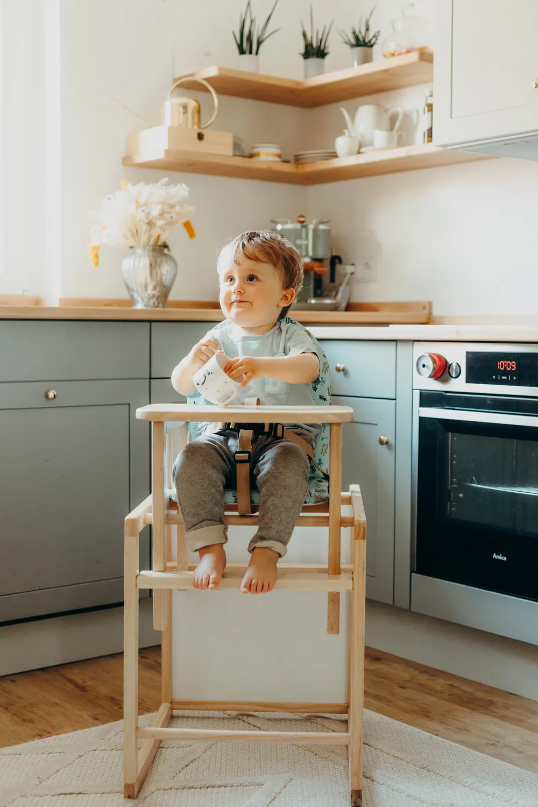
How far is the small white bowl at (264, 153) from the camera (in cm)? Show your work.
Endpoints: (251, 150), (281, 153)
Actual size: about 10.7 cm
Size in the image = sqrt((281 - 251)^2 + (153 - 150)^2) = 30 px
Focal length: about 900 px
Depth = focal length * actual size / size in the image = 900 * 10.7 / 30 = 321.0 cm
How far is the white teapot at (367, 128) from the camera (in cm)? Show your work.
Endpoints: (341, 111), (403, 111)
Actual size: about 21.3 cm
Size in the image = 403 - 341 = 62 px
Depth = focal length * actual size / size in the image = 900 * 21.3 / 62 = 309.2 cm
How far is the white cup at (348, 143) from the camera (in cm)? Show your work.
Endpoints: (345, 131), (345, 157)
Actual size: about 8.7 cm
Size in the image = 157 - 131 = 26 px
Depth = focal length * actual size / size in the image = 900 * 8.7 / 26 = 301.2 cm
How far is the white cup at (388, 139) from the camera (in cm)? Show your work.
Endpoints: (373, 139), (399, 139)
Actual size: about 8.9 cm
Size in the image = 399 - 373 = 26 px
Depth = focal length * actual size / size in the image = 900 * 8.9 / 26 = 308.1 cm
